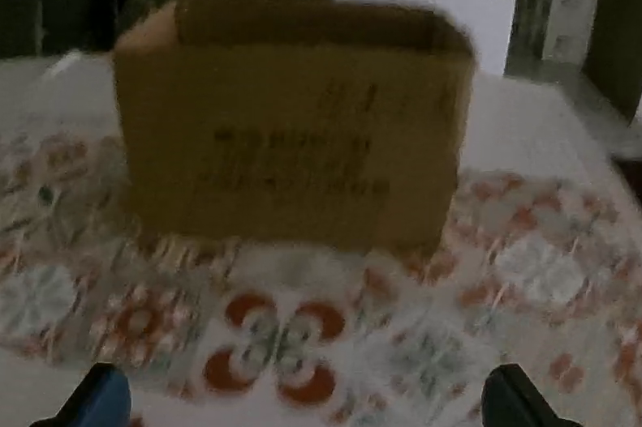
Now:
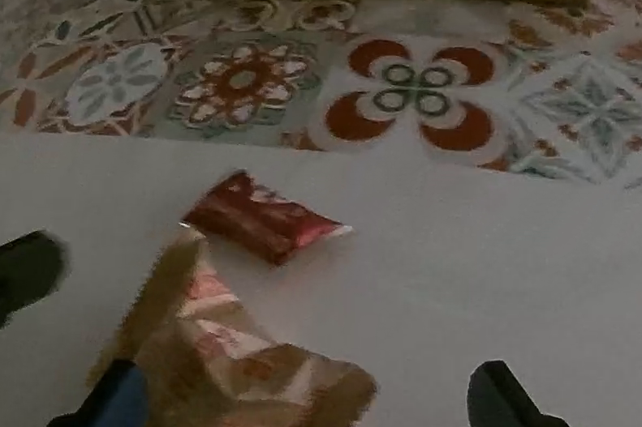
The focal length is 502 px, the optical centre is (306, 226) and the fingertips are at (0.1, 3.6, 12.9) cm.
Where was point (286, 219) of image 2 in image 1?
out of view
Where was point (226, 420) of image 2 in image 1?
out of view
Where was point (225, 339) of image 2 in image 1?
out of view
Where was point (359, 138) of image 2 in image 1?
[229, 390]
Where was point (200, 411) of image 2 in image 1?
out of view
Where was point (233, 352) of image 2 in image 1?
out of view
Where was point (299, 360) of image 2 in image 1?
out of view
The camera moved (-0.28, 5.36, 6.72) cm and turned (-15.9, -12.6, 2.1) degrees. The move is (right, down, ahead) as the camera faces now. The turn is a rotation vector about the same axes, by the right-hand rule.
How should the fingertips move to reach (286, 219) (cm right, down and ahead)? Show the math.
Match in image 1: out of view, so can't triangulate
Depth ≈ 17.0 cm
Right of the camera = (x − centre x) × depth / focal length = (286 − 306) × 17.0 / 502 = -0.7 cm
Down from the camera = (y − centre y) × depth / focal length = (219 − 226) × 17.0 / 502 = -0.2 cm
From the fingertips = (right, down, depth) − fingertips = (-0.7, -0.2, 17.0) − (0.1, 3.6, 12.9) = (-0.8, -3.8, 4.1) cm
Would closing now pinch that exact spot? no
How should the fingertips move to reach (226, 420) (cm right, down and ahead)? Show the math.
Match in image 1: out of view, so can't triangulate
Depth ≈ 11.9 cm
Right of the camera ≈ -2.0 cm
Down from the camera ≈ 4.9 cm
From the fingertips = (right, down, depth) − fingertips = (-2.0, 4.9, 11.9) − (0.1, 3.6, 12.9) = (-2.1, 1.3, -1.0) cm
Would closing now pinch that exact spot? maybe
